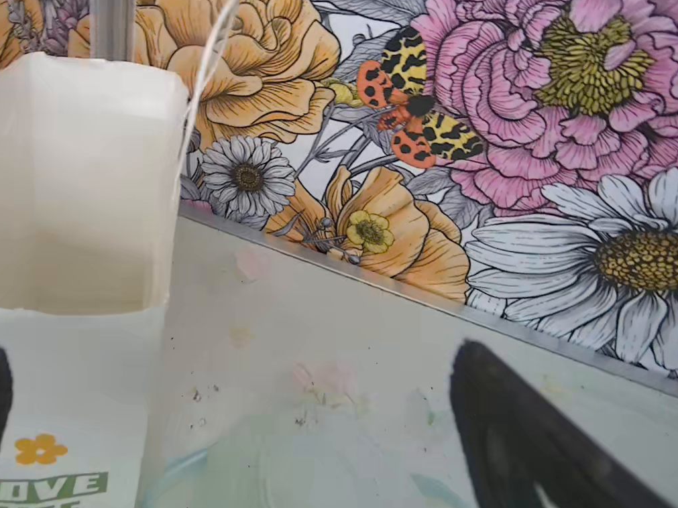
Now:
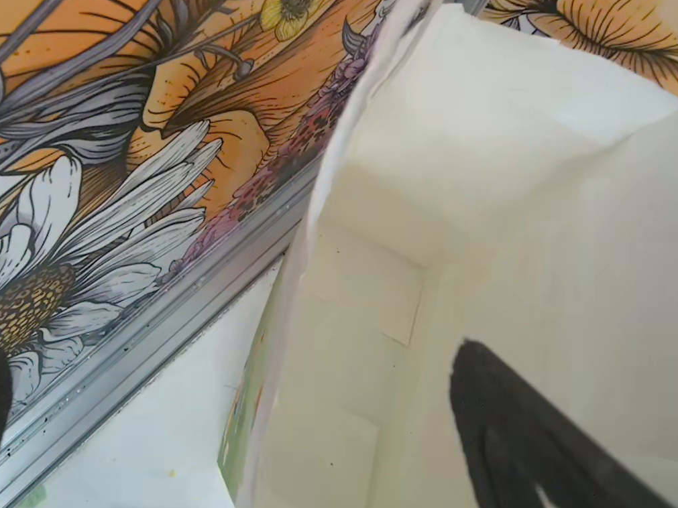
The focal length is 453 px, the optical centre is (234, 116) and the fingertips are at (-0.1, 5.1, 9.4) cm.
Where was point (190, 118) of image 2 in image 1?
out of view
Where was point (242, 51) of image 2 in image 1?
out of view
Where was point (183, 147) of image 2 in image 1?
out of view
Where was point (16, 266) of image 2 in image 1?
out of view
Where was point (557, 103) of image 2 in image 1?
[127, 98]
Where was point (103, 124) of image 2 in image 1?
out of view
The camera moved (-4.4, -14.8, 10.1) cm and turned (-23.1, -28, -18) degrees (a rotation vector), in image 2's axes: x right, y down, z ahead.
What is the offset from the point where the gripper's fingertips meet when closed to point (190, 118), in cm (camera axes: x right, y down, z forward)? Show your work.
In image 1: out of view, so can't triangulate
Estimated depth ~ 25.7 cm
Right of the camera = (x - centre x) * depth / focal length = (190 - 234) * 25.7 / 453 = -2.5 cm
Down from the camera = (y - centre y) * depth / focal length = (118 - 116) * 25.7 / 453 = 0.1 cm
Offset = (right, down, depth) - fingertips = (-2.5, 0.1, 25.7) - (-0.1, 5.1, 9.4) = (-2.4, -5.0, 16.3) cm
If I closed now, would that point be between the fingertips? no
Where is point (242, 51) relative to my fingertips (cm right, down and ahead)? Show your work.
In image 1: out of view, so can't triangulate
Estimated depth ~ 24.6 cm
Right of the camera ~ 0.4 cm
Down from the camera ~ -3.3 cm
Offset = (right, down, depth) - fingertips = (0.4, -3.3, 24.6) - (-0.1, 5.1, 9.4) = (0.5, -8.4, 15.2) cm
If I closed now, would that point be between the fingertips? no
